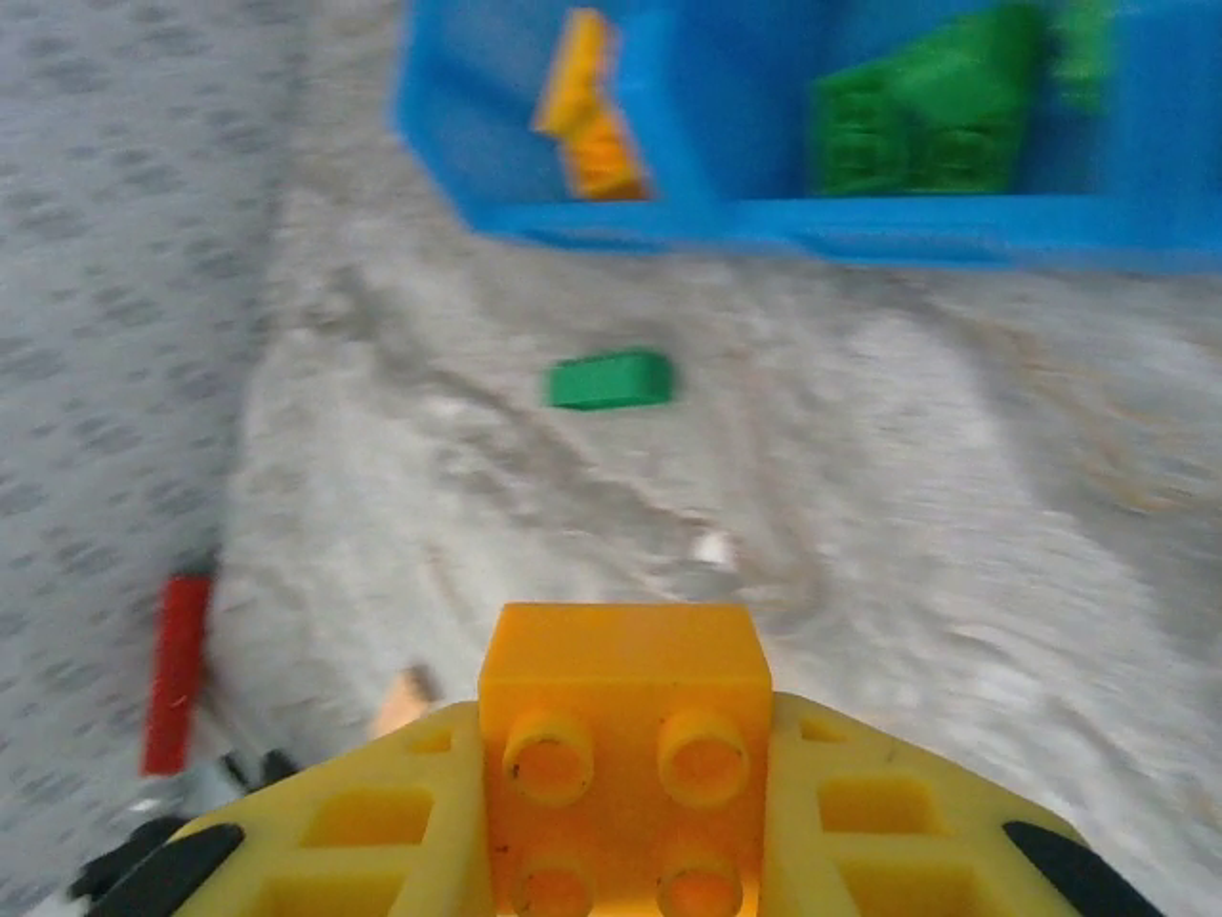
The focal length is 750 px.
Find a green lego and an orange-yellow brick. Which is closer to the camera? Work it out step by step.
Green lego: at (625, 377), depth ≈ 35.3 cm
Orange-yellow brick: at (625, 715), depth ≈ 7.8 cm
Compare the depths: 7.8 < 35.3
Answer: orange-yellow brick
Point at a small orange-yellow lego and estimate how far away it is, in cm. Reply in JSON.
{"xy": [625, 772], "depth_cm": 7.9}
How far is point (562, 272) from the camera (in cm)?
43.0
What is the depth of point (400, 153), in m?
0.548
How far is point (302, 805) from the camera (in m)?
0.070
